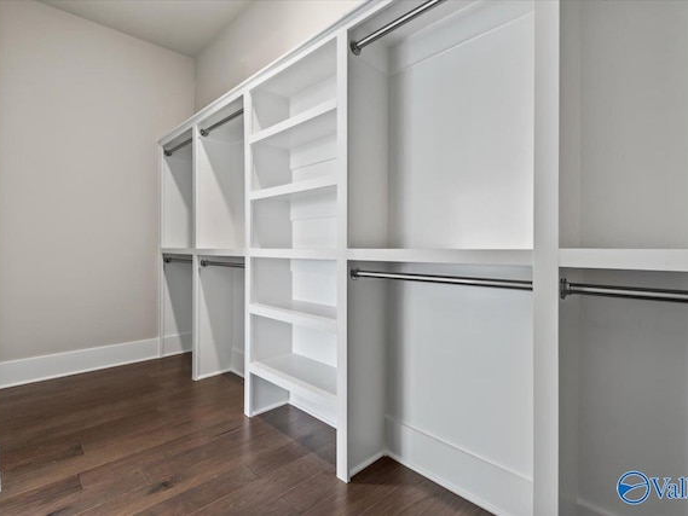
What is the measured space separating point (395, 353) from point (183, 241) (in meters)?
2.37

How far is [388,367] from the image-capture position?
5.91 ft

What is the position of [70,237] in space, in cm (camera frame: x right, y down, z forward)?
(-208, -16, 297)

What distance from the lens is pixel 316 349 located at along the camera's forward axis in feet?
7.27

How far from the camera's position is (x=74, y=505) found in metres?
1.45

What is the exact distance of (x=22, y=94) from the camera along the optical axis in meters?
2.76

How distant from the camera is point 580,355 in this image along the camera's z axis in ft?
3.90

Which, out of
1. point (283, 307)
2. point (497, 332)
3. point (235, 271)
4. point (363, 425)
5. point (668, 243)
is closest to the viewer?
point (668, 243)

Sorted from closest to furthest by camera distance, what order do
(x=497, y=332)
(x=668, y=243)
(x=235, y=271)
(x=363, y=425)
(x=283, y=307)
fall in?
(x=668, y=243)
(x=497, y=332)
(x=363, y=425)
(x=283, y=307)
(x=235, y=271)

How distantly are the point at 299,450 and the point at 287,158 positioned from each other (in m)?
1.62

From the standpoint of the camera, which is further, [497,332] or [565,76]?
[497,332]

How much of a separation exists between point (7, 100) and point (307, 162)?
7.33 feet

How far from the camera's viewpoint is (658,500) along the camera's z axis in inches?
41.7

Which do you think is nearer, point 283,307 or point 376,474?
point 376,474

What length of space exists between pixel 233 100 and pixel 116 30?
5.54ft

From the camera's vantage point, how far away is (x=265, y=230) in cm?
224

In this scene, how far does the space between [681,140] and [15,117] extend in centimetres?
371

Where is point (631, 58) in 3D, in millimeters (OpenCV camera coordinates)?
(837, -580, 1078)

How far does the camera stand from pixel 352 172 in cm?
159

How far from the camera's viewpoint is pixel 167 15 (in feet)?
9.57

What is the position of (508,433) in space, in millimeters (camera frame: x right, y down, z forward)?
(600, 638, 1366)

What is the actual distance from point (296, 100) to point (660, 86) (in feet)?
5.76
